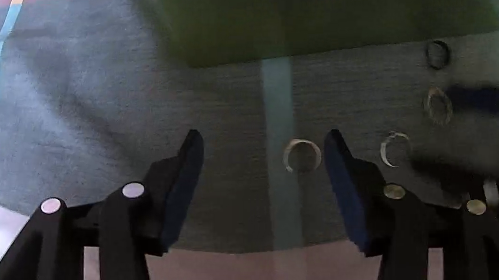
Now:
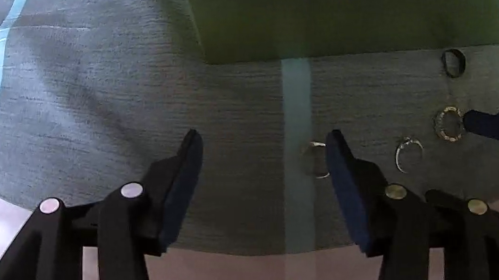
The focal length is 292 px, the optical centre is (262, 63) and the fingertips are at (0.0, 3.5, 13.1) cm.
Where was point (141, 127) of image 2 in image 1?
[129, 131]
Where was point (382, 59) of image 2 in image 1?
[365, 54]
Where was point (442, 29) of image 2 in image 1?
[425, 20]
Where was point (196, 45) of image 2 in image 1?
[178, 49]
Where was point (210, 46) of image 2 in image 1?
[193, 49]
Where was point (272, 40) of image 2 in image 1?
[252, 41]
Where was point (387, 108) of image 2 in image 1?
[371, 103]
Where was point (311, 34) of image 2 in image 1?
[291, 33]
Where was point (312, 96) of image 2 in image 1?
[294, 95]
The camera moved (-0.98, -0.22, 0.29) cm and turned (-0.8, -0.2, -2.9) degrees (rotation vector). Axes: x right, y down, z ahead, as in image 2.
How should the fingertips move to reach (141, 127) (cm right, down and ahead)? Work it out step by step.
Same point in image 1: (129, 131)
Lens distortion: too large to triangulate
Depth ≈ 13.9 cm
Right of the camera ≈ -6.2 cm
Down from the camera ≈ 3.4 cm
From the fingertips = (right, down, depth) - fingertips = (-6.2, 3.4, 13.9) - (0.0, 3.5, 13.1) = (-6.2, -0.1, 0.8) cm
Would closing now pinch that exact spot? no
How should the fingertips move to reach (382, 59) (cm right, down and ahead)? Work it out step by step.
Same point in image 1: (365, 54)
Lens distortion: too large to triangulate
Depth ≈ 16.1 cm
Right of the camera ≈ 7.1 cm
Down from the camera ≈ -0.2 cm
From the fingertips = (right, down, depth) - fingertips = (7.1, -0.2, 16.1) - (0.0, 3.5, 13.1) = (7.1, -3.7, 3.0) cm
Would closing now pinch that exact spot? no
